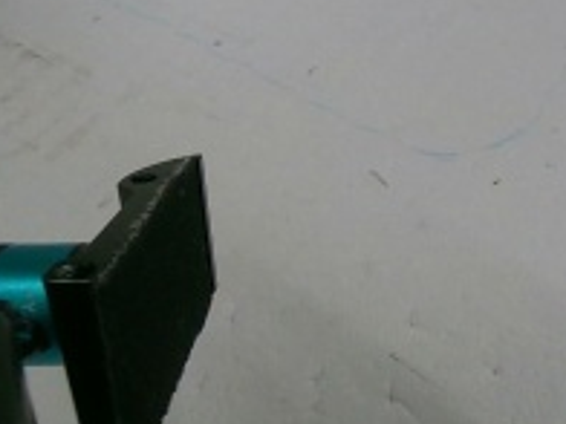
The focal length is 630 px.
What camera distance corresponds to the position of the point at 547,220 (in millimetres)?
176

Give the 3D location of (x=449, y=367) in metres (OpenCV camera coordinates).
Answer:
(0.042, 0.039, 0.152)

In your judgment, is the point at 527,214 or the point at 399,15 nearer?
the point at 527,214

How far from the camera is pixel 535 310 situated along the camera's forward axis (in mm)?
159

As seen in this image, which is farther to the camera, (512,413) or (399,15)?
(399,15)

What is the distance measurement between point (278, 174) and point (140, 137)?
48 millimetres

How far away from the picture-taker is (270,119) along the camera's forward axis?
0.210 m

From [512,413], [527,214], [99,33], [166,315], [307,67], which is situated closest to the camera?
[166,315]

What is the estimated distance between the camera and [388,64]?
0.223 metres

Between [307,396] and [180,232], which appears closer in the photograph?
[180,232]

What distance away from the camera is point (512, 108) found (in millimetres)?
205

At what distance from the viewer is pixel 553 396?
144 mm

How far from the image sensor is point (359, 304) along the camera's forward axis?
0.165 m

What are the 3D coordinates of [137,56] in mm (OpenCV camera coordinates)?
(-51, -56, 234)

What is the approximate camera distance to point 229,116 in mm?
212

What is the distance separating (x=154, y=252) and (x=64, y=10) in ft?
0.626

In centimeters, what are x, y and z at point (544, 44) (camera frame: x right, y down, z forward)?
(9.7, -6.2, 22.4)

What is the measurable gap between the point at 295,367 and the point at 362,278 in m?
0.031

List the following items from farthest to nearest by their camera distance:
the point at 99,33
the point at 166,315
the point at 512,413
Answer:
the point at 99,33, the point at 512,413, the point at 166,315

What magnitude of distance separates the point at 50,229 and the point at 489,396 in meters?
0.129

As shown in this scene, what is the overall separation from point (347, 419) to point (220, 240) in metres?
0.063

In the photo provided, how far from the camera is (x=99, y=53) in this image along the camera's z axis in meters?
0.236

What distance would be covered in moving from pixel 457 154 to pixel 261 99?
2.70 inches
